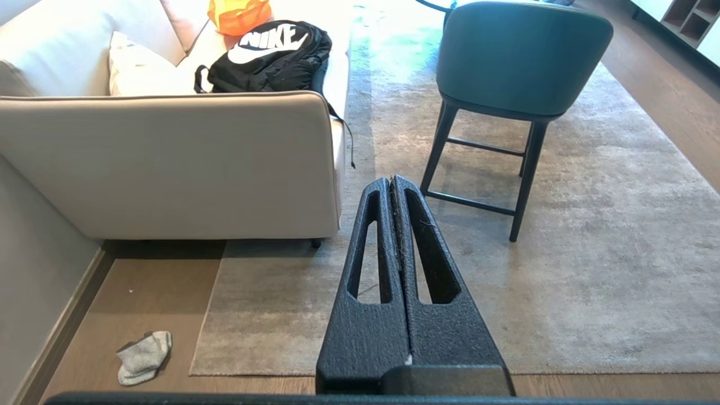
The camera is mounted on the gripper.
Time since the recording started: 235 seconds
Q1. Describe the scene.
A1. A light-coloured sofa stands on the left with a black Nike bag, a bright orange item and cushions on it. A dark chair stands on a large grey rug over a wooden floor, and a small grey sock-like cloth lies near the wall. Black gripper fingers reach into the view from the bottom.

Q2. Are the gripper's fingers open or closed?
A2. Closed together

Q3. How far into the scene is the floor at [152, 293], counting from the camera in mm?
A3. 1224 millimetres.

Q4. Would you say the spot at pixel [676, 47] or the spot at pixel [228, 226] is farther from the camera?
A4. The spot at pixel [676, 47].

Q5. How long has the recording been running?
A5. The recording has been running for 235 seconds.

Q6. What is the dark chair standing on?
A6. A grey rug

